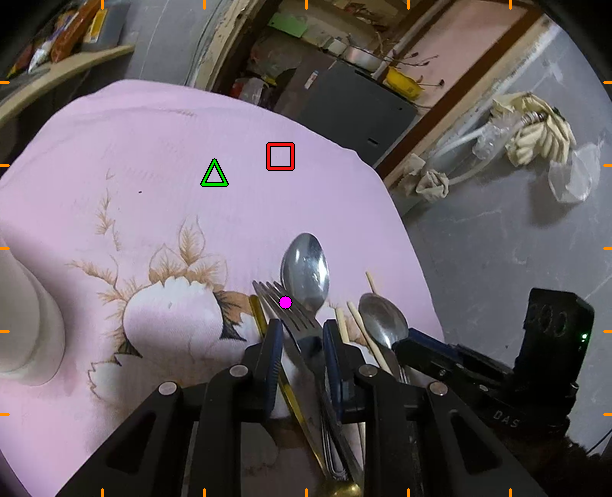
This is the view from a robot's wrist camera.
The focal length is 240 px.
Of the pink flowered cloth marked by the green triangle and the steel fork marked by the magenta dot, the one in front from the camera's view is the steel fork.
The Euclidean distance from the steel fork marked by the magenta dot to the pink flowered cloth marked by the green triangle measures 12 centimetres.
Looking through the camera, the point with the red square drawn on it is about 23 centimetres away.
